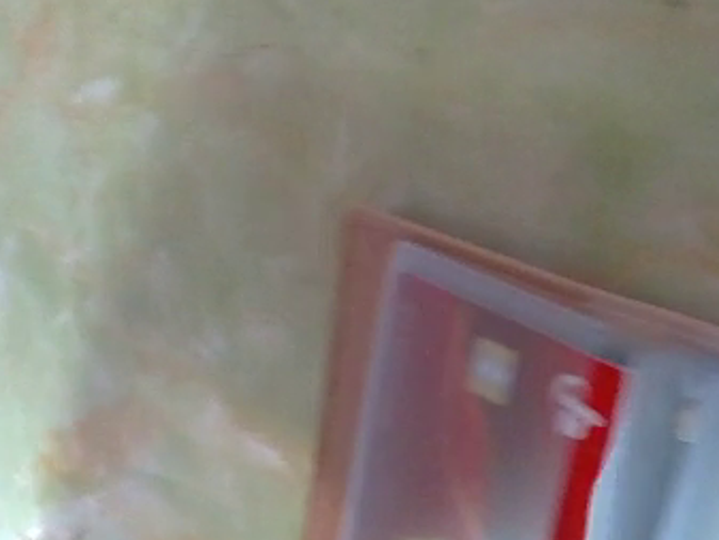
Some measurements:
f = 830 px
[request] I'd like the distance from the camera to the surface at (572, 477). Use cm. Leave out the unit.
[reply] 13.8
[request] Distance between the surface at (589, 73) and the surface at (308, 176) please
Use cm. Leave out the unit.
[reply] 7.5
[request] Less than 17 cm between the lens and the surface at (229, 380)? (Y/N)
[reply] N
